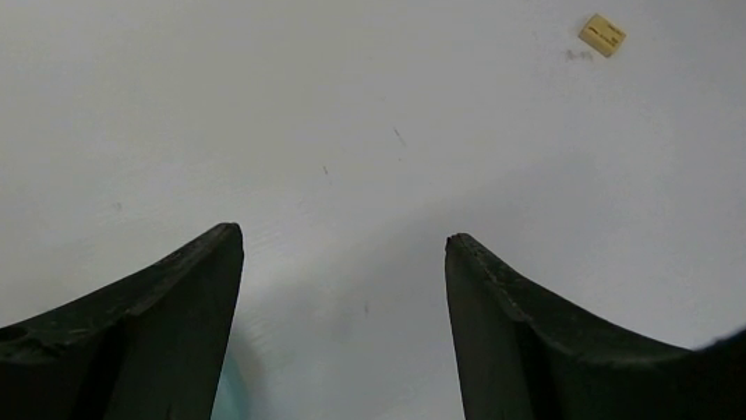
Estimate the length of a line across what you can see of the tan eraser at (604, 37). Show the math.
True size ≈ 3.5 cm
Edges: (584, 22), (618, 47)
Size in pixels = √((618 - 584)² + (47 - 22)²) = 42 px
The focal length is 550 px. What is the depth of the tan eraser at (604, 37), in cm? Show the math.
Depth = focal length · true size / size in pixels = 550 · 3.5 / 42 = 45.8 cm
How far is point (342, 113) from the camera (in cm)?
43.1
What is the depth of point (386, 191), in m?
0.420
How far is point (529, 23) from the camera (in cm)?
47.0
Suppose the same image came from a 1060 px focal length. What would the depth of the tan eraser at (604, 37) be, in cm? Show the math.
Depth = focal length · true size / size in pixels = 1060 · 3.5 / 42 = 88.3 cm
